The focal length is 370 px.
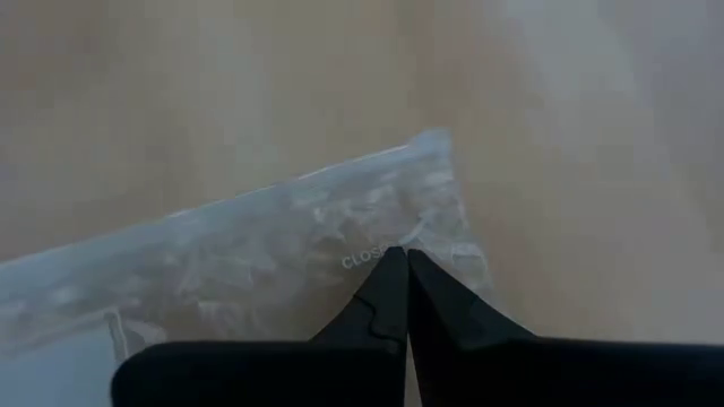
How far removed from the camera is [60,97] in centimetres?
10.4

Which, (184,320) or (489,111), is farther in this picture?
(489,111)

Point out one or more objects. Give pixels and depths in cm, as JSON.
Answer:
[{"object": "bag", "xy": [250, 260], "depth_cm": 10.5}]

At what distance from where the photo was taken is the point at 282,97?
0.11m

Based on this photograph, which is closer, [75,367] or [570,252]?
[75,367]

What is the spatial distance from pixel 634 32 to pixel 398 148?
10.2cm

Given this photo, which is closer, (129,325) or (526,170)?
(129,325)

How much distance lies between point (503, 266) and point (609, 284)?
0.119ft

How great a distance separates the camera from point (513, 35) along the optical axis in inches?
5.01

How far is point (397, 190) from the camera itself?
0.11 m

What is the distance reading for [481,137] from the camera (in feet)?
0.39

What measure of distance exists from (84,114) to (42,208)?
0.093 feet

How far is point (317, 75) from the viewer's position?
115 mm

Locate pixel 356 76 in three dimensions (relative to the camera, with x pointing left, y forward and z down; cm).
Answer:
(0.3, 11.7, -4.1)

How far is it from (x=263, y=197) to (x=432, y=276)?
54mm

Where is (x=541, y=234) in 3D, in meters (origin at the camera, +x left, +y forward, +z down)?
(-0.056, 0.117, 0.009)

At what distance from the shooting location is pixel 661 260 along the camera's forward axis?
121 millimetres

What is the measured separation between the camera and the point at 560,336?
0.11m
